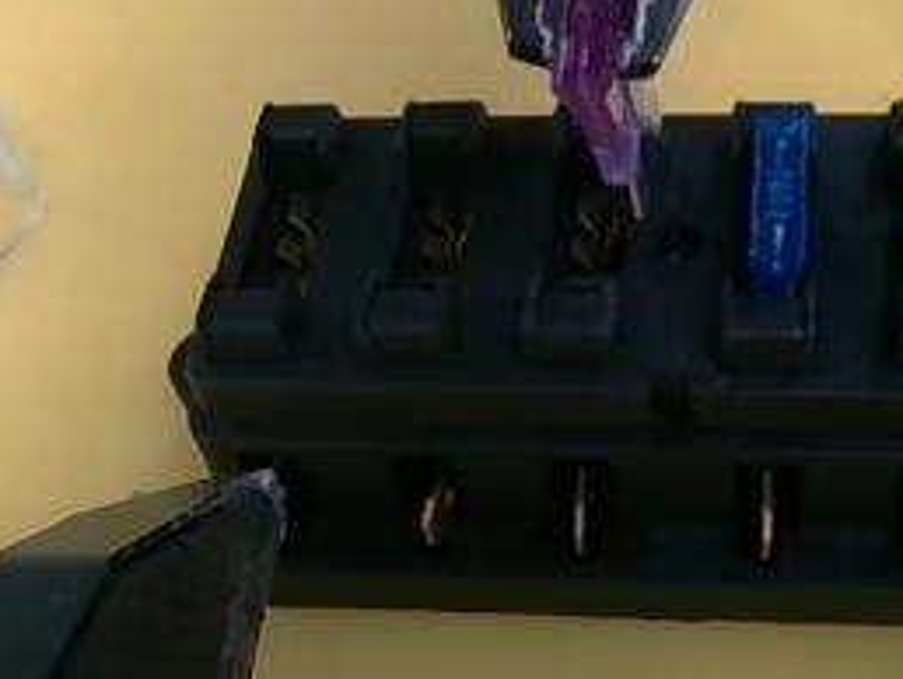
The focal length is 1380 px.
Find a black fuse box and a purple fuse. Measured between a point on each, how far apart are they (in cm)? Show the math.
Black fuse box: at (526, 400), depth ≈ 13.4 cm
Purple fuse: at (603, 103), depth ≈ 11.5 cm
Gap across the image ≈ 2.6 cm
Depth gap = 13.4 − 11.5 = 1.9 cm
Total distance = √(gap across the image² + depth gap²) = √(2.6² + 1.9²) = 3.2 cm
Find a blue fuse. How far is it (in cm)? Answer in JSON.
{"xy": [775, 127], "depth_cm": 14.2}
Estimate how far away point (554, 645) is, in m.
0.149
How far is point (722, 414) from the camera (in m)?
0.132
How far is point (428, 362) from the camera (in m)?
0.134
